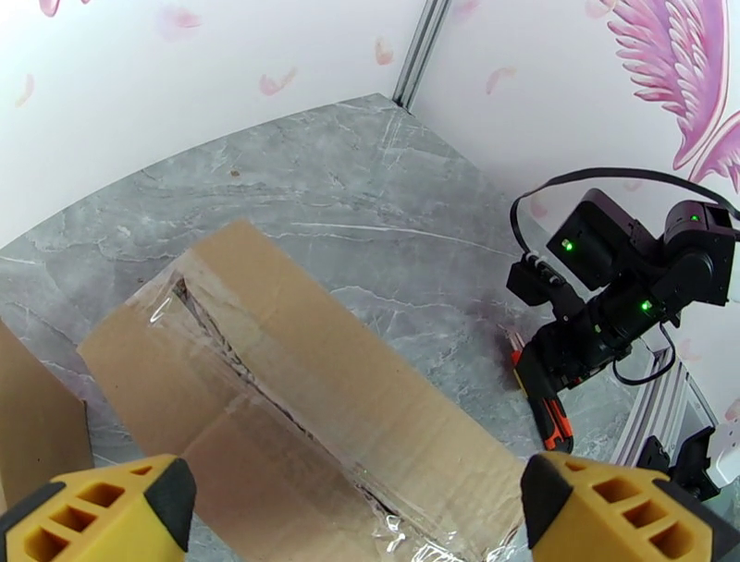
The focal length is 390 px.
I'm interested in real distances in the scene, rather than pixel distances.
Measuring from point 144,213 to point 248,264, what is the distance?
30.6 centimetres

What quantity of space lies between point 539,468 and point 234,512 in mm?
134

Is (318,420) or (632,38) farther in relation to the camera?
(632,38)

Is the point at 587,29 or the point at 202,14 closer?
the point at 202,14

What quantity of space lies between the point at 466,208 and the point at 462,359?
9.79 inches

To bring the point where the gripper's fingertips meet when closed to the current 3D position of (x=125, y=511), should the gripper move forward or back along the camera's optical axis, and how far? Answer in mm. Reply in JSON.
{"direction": "back", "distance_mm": 33}

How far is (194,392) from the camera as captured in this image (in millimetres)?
167

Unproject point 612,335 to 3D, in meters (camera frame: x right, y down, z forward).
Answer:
(0.221, 0.040, 0.284)

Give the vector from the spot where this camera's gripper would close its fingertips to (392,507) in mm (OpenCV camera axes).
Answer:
(12, 49, 64)

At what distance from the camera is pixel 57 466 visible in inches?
7.32

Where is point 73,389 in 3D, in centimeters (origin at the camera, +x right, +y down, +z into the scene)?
(-28.0, 9.8, 28.6)

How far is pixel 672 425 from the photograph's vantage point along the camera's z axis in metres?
0.430

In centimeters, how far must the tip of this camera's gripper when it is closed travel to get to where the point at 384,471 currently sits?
8.1

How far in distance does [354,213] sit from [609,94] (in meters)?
0.452

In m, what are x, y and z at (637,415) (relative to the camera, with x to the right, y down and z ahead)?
(0.404, 0.184, 0.429)

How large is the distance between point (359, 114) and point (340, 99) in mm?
48

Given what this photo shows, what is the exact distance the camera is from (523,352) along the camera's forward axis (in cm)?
37.2

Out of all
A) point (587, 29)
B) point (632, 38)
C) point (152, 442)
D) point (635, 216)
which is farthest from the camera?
point (635, 216)

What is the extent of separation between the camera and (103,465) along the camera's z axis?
260 mm

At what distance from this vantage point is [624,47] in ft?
1.261

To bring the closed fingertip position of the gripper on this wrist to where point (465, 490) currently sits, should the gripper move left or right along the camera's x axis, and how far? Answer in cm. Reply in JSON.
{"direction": "right", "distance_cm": 4.9}

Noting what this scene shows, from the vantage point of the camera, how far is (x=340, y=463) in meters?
0.160

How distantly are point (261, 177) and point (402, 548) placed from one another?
46.2 centimetres

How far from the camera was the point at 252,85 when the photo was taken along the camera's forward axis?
487 mm

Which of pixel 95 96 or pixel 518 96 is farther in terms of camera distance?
pixel 518 96

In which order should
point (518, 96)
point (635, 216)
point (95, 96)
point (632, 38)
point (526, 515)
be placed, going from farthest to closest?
point (518, 96) > point (635, 216) > point (632, 38) > point (95, 96) > point (526, 515)

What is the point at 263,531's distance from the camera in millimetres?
145
